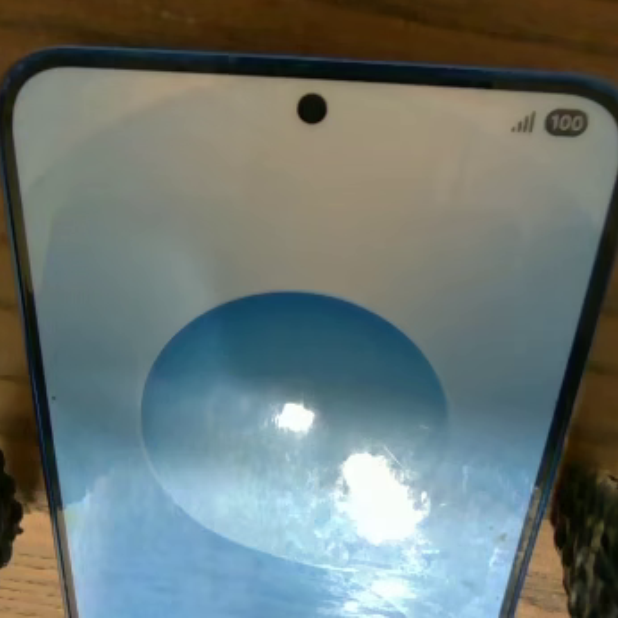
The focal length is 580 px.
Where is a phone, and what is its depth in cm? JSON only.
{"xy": [315, 231], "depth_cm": 7.1}
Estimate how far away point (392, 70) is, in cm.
6.4
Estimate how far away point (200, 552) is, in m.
0.093
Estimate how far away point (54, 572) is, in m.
0.108
